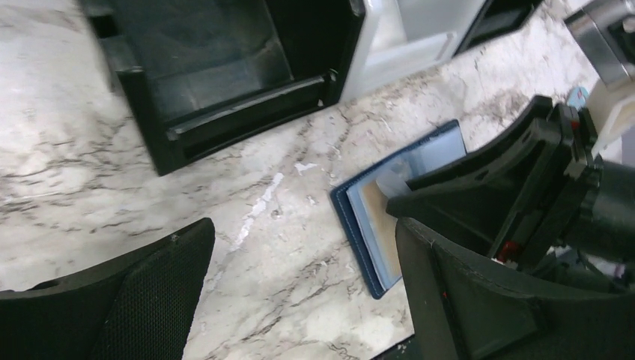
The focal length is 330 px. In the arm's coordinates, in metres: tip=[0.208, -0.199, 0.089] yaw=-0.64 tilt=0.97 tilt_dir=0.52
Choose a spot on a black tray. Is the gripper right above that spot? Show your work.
Black tray: pixel (225, 67)
Spot straight below the gripper: (248, 209)
Offset right in the image ≈ -0.015 m
Offset up in the image ≈ 0.091 m
Image right, in the arm's axes = (cos(yaw), sin(yaw)) = (cos(-0.64), sin(-0.64)) = (0.802, -0.597)
Image up, in the arm's axes = (-sin(yaw), cos(yaw)) = (0.597, 0.802)
Move = offset right × image right + offset up × image up = -0.015 × (0.802, -0.597) + 0.091 × (0.597, 0.802) = (0.042, 0.082) m
New position = tip + move = (0.208, -0.199) + (0.042, 0.082) = (0.250, -0.117) m
Distance to move = √(0.042² + 0.082²) = 0.092 m
Lined up (within 0.02 m)? 0.092 ≥ 0.02, so no
